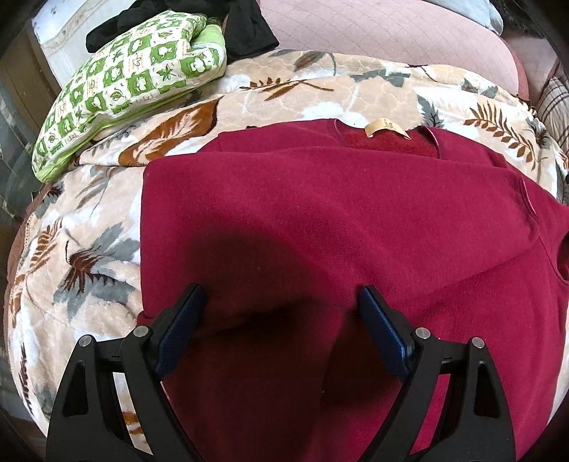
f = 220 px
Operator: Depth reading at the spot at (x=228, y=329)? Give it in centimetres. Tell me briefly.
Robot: About 10.8 cm from the camera.
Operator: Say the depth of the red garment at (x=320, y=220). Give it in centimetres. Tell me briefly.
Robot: 11.9 cm.
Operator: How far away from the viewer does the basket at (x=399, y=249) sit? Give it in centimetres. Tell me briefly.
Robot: No basket in view, so I can't say.
